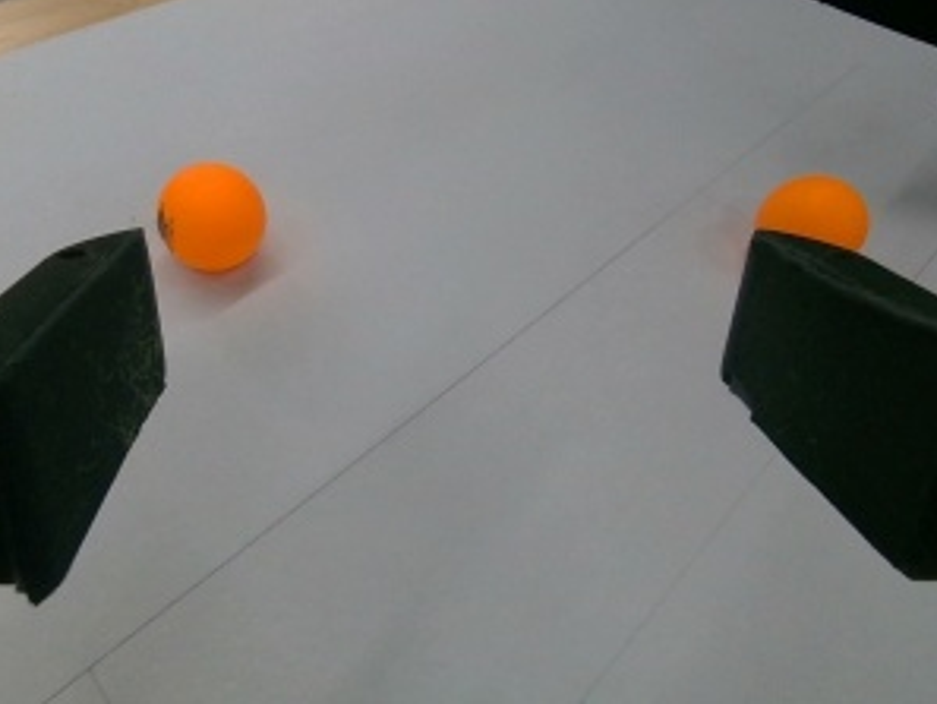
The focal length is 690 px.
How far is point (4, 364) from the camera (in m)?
0.07
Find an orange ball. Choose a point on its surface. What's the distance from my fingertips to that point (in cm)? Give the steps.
Where the fingertips would meet: at (430, 295), depth ~ 10.8 cm
Orange ball: at (212, 209), depth ~ 24.1 cm
Ahead = object depth - fingertip depth = 24.1 - 10.8 = 13.3 cm
Right of the fingertips ~ -7.1 cm
Down from the fingertips ~ -3.6 cm
Distance = sqrt(ahead**2 + right**2 + down**2) = sqrt(13.3**2 + (-7.1)**2 + (-3.6)**2) = 15.5 cm
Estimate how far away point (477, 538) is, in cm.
20.5
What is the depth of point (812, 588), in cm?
20.2
